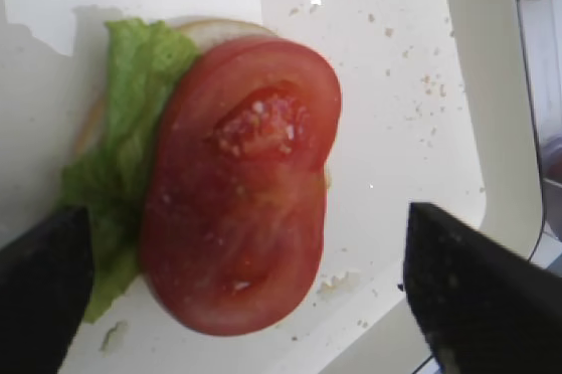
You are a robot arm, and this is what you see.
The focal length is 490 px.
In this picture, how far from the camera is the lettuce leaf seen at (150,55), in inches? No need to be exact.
5 inches

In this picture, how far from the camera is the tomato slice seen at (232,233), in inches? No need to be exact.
6 inches

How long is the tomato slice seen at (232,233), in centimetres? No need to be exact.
9 centimetres

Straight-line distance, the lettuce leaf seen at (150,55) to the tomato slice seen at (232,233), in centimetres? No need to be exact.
6 centimetres

